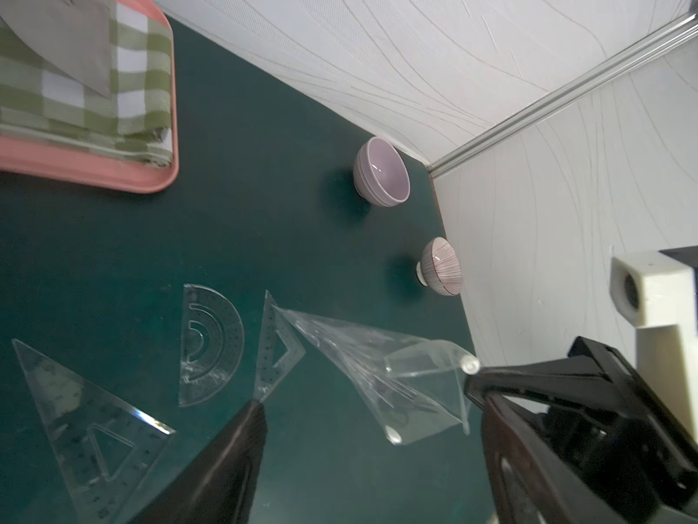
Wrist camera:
Operator: which one closer to camera, pixel x=653, y=422 or pixel x=87, y=353? Reply in plain English.
Robot: Pixel x=653, y=422 is in front.
Operator: I'd like to know the distance between pixel x=147, y=487 and pixel x=30, y=279. I need it in mm. Reply in plain English.
Robot: 164 millimetres or so.
Operator: At what distance from the camera does pixel x=98, y=192 appear? I need it in mm. Reply in plain English.
Robot: I'd estimate 265 millimetres.
Operator: the camera and pixel x=30, y=279 more than 400 millimetres apart? (yes/no)
Robot: No.
Operator: Which one is less deep in the scene, pixel x=434, y=235 or pixel x=147, y=487? Reply in plain English.
Robot: Should be pixel x=147, y=487.
Operator: How much distance separates the camera from pixel x=72, y=336? I need it in mm. Reply in plain English.
Robot: 231 millimetres or so.
Operator: Find the distance between pixel x=98, y=192 and pixel x=72, y=336. I need it in mm. Reply in plain English.
Robot: Somewhere around 113 millimetres.
